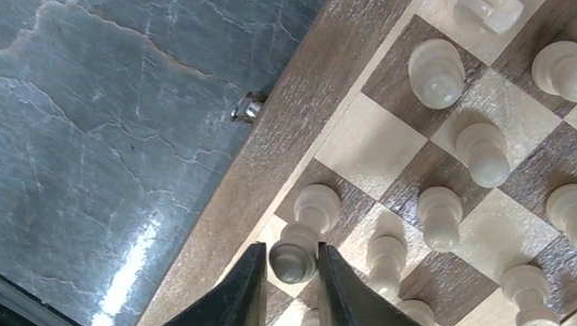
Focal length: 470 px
**I want to know how far the surface at (509, 89) is from the camera. Use cm.**
roughly 15.3cm

**For this image, determine the depth of the cream pawn seen at (291, 262). Use cm.**
roughly 13.7cm

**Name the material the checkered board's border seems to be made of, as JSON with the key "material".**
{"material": "wood"}

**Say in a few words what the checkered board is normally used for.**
playing chess

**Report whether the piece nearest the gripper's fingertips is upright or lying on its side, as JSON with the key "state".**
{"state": "upright"}

